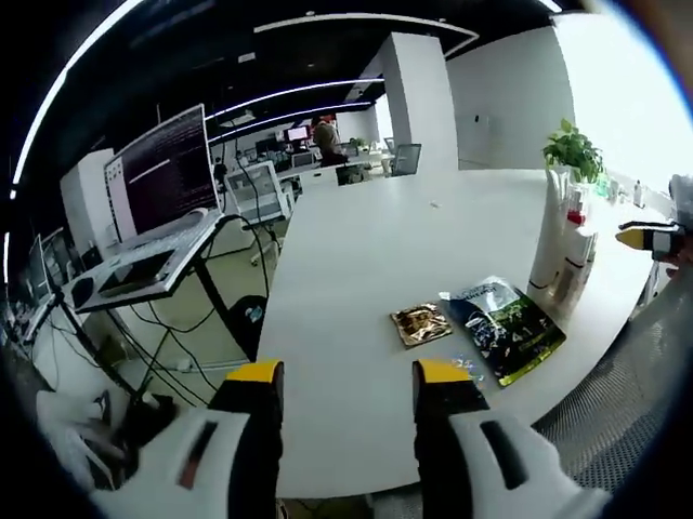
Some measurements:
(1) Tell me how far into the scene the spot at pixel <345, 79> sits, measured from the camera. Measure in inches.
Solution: It's about 153.4 in away.
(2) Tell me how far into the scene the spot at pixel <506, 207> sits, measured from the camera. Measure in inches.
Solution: Estimated at 22.4 in.
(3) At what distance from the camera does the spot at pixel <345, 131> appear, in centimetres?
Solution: Roughly 517.7 cm from the viewpoint.
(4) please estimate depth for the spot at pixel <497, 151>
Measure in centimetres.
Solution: Maybe 254.6 cm.
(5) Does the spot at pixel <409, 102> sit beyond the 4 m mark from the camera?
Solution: no
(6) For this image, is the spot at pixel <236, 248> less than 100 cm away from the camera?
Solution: no
